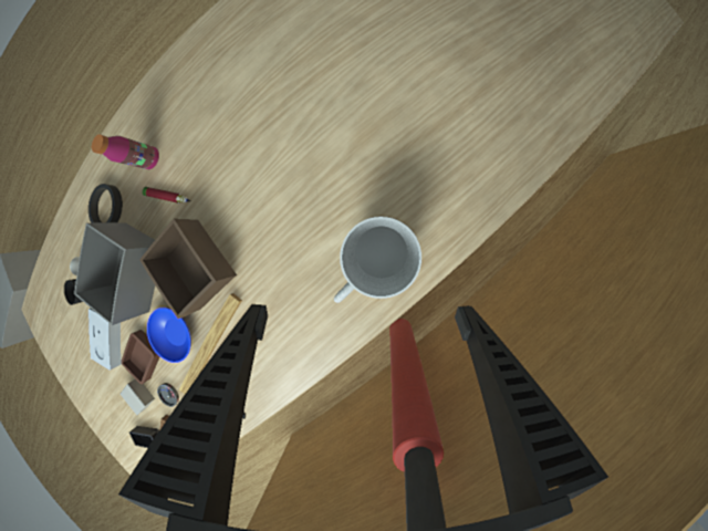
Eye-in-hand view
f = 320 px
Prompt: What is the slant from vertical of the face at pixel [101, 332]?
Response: ~88°

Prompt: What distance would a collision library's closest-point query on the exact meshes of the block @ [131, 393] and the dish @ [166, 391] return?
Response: ~25mm

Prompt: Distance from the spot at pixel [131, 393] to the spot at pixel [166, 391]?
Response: ~83mm

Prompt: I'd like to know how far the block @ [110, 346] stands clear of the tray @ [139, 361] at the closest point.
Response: ~27mm

